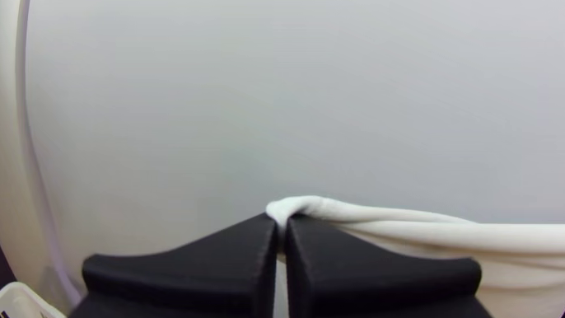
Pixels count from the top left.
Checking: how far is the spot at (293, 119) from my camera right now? It's roughly 0.372 m from the lens.
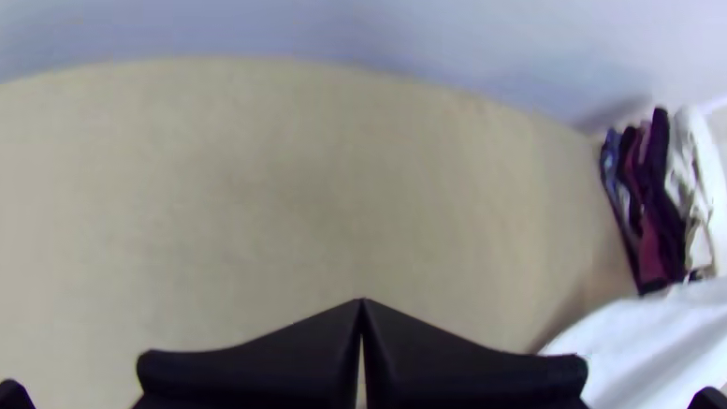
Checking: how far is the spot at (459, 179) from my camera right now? It's roughly 0.277 m from the lens.
